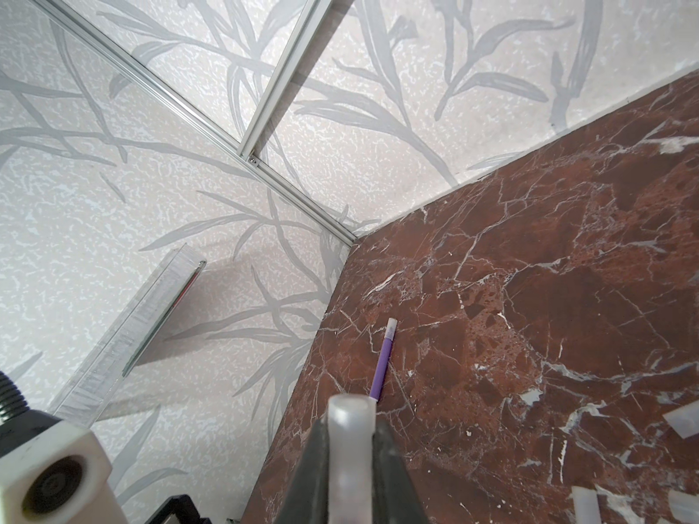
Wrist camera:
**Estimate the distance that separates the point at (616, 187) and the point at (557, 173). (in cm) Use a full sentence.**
The real-world distance between the point at (616, 187) and the point at (557, 173) is approximately 8.8cm.

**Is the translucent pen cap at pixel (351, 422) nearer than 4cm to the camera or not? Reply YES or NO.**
NO

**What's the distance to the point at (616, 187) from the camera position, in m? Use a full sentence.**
The point at (616, 187) sits 0.340m from the camera.

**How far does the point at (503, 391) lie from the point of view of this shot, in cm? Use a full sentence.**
The point at (503, 391) is at a depth of 32.1cm.

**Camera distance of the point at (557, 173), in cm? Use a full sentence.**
The depth of the point at (557, 173) is 42.0cm.

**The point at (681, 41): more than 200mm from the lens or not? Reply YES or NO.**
YES

